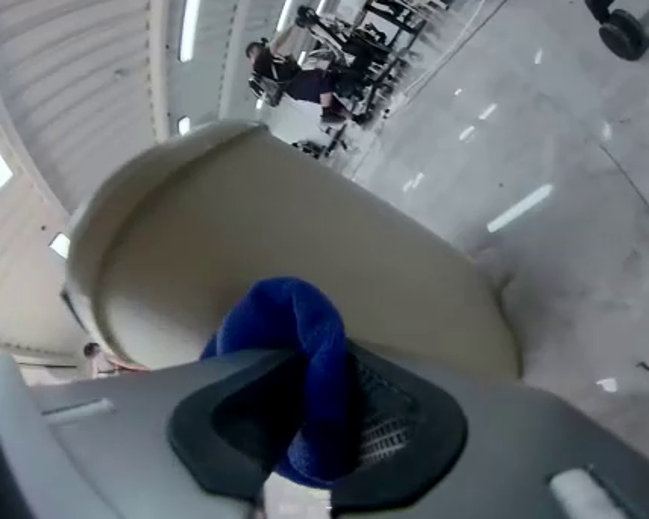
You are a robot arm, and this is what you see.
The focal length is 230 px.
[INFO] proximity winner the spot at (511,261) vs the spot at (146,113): The spot at (511,261).
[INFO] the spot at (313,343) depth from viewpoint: 10 centimeters.
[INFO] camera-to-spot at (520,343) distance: 22 centimeters.
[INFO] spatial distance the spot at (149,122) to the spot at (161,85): 68 centimeters.
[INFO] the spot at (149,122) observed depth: 251 centimeters.
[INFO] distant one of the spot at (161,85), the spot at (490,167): The spot at (161,85).
